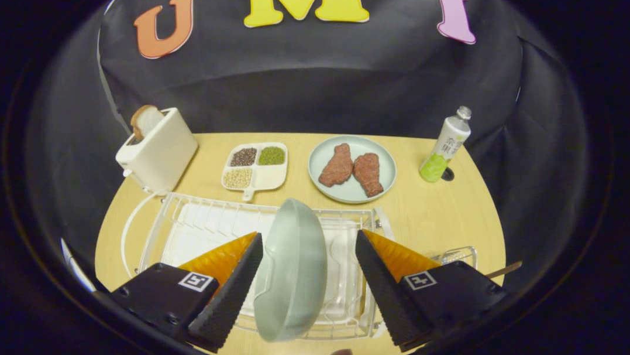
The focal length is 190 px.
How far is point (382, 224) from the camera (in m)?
0.238
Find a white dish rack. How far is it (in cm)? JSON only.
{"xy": [199, 222], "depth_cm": 32.6}
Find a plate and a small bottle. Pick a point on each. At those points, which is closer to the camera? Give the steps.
Plate: pixel (347, 192), depth ≈ 39.2 cm
Small bottle: pixel (457, 130), depth ≈ 27.4 cm
Comparison: 27.4 < 39.2
Answer: small bottle
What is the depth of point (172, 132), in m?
0.376
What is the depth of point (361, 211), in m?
0.292
